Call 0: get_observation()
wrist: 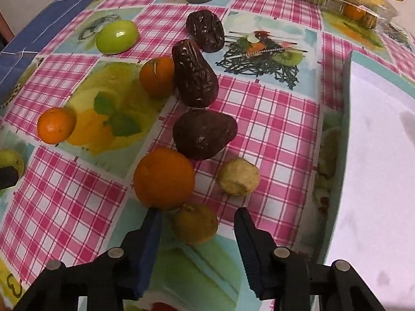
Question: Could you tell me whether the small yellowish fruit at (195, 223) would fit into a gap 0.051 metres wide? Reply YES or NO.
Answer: YES.

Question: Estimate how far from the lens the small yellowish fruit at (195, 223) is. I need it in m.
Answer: 0.114

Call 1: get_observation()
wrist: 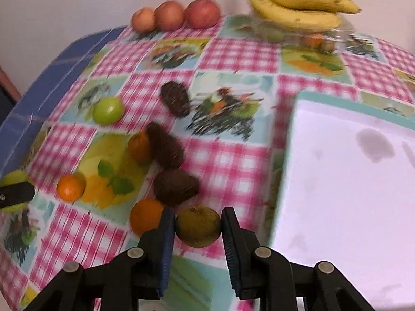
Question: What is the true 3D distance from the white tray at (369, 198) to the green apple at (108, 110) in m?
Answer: 0.328

